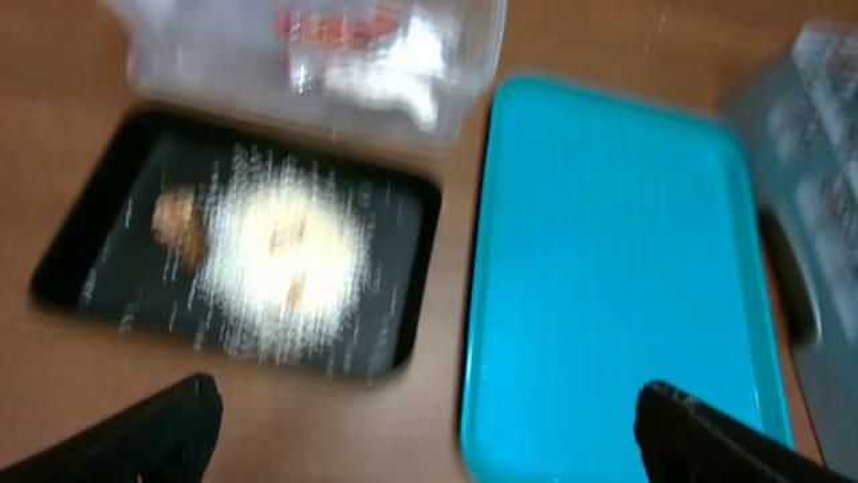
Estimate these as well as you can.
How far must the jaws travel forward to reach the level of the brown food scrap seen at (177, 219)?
251 millimeters from the fingertips.
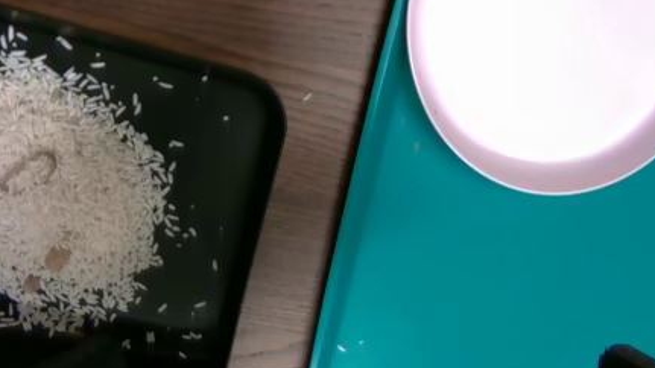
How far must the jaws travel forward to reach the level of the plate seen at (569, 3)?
228 millimeters from the fingertips.
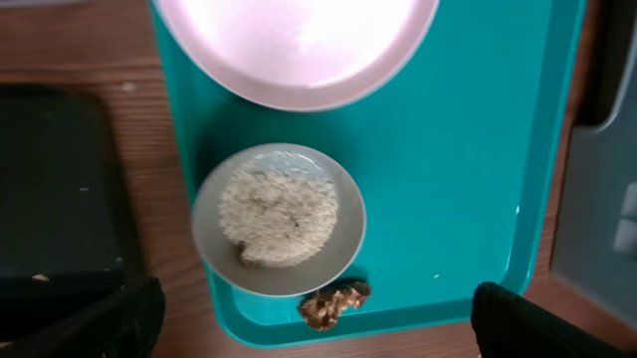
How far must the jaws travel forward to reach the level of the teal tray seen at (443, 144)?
190 millimeters from the fingertips.
